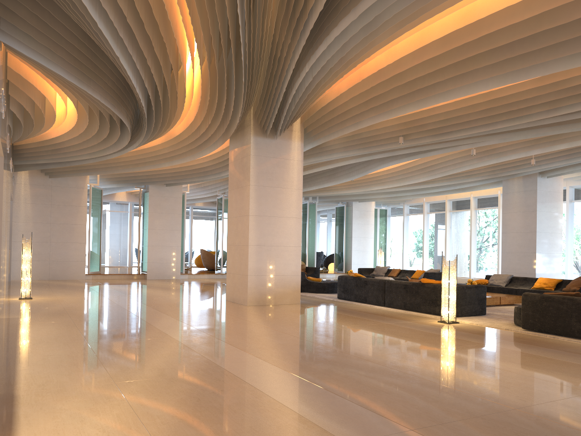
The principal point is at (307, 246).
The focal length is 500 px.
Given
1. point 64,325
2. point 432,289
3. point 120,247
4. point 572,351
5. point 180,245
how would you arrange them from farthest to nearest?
point 120,247
point 180,245
point 432,289
point 64,325
point 572,351

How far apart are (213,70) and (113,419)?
8204mm

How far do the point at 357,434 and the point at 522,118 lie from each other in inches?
299

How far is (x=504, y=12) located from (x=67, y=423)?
20.1 ft

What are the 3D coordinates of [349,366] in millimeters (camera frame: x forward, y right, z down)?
(5032, 419, 1193)

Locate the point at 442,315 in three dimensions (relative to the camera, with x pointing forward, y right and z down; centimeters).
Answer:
(916, 245, 125)

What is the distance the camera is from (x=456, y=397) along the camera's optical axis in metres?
4.00

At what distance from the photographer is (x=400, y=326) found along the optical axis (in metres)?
7.93

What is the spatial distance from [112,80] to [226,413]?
6.62 meters

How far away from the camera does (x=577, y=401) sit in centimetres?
398

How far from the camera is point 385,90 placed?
811cm

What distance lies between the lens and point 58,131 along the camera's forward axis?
1259 centimetres

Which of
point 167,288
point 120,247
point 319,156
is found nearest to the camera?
point 319,156

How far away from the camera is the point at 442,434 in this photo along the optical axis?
10.4 feet

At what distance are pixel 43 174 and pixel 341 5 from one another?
15.3 m

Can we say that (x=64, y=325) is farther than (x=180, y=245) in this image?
No

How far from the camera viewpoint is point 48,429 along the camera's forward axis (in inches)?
123

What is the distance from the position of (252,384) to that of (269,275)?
6.37 metres

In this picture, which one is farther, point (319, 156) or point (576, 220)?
point (576, 220)

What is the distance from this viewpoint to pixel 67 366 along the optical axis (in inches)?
189

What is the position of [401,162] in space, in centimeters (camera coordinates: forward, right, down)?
(1303, 244, -220)

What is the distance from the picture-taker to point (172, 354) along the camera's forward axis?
5.43 meters

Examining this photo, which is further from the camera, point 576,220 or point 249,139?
point 576,220
